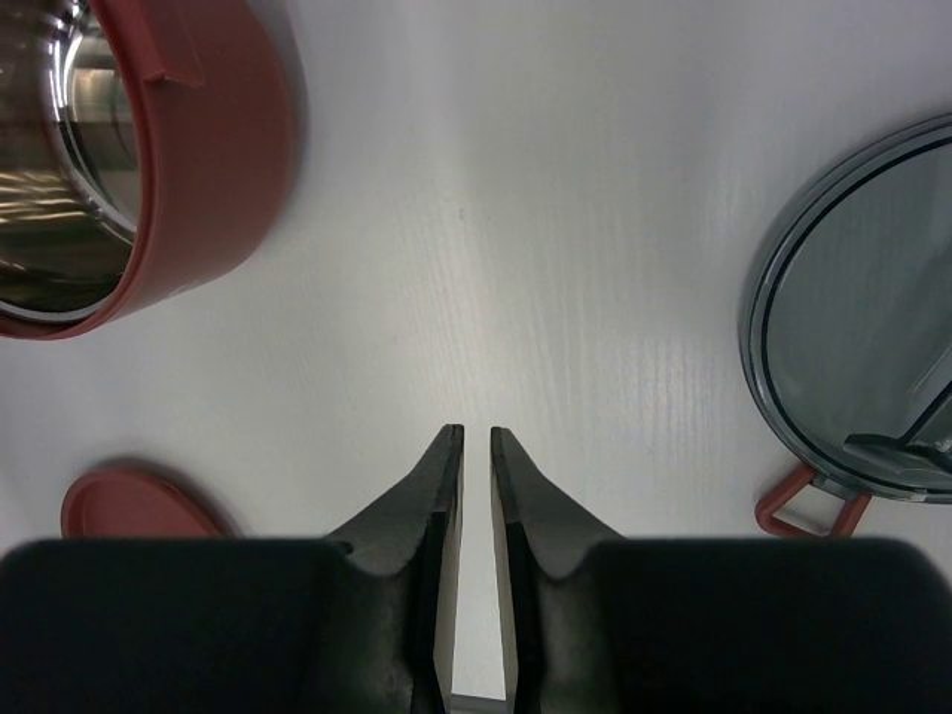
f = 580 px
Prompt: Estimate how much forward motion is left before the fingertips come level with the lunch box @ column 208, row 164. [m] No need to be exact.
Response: approximately 0.09 meters

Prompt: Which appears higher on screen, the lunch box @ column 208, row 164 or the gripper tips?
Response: the lunch box @ column 208, row 164

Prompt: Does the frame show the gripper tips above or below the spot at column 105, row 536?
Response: above

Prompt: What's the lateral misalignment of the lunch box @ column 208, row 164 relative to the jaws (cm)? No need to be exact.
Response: 9 centimeters left

